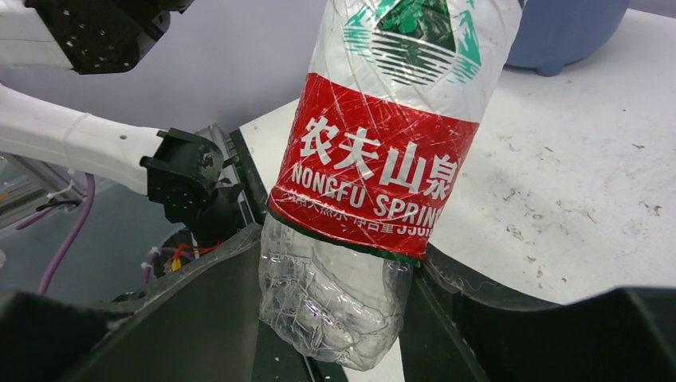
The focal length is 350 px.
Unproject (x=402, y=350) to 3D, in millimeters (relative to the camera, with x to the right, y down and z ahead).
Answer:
(24, 58, 124)

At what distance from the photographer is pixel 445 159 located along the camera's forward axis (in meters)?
0.096

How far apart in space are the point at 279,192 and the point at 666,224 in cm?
40.9

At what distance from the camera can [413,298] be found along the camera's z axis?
0.104m

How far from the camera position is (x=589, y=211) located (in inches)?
14.30

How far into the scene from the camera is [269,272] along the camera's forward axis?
115 mm

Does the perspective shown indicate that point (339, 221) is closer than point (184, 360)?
No

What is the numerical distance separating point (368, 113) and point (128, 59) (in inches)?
10.33

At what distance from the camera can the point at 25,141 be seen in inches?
14.16

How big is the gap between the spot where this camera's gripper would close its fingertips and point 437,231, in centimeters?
27.7

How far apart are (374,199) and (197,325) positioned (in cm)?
5.3

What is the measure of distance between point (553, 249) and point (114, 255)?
574mm

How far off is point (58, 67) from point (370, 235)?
1.053 feet

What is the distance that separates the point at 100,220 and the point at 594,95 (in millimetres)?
784

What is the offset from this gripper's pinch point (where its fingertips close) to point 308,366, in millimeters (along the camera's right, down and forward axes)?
(-23, 152, 183)

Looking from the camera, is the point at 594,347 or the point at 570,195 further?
the point at 570,195

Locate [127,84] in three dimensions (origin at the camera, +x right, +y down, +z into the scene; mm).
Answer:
(-357, -182, 589)

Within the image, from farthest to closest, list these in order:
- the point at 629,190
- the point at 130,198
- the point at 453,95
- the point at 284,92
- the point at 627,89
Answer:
the point at 284,92 > the point at 130,198 > the point at 627,89 > the point at 629,190 > the point at 453,95

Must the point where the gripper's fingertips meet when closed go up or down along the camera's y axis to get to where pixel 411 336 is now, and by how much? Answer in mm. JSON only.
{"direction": "down", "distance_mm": 27}

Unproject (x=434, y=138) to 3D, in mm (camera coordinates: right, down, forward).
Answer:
(26, -14, 93)

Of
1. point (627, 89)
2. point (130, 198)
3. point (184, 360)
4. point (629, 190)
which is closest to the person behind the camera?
point (184, 360)

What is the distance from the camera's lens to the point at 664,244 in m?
0.321

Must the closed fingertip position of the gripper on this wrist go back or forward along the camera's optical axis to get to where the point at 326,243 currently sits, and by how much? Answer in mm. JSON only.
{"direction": "back", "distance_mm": 47}

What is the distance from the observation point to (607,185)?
14.87 inches

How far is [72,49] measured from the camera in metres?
0.266

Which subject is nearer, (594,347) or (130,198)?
(594,347)

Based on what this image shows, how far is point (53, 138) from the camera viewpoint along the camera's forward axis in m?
0.358
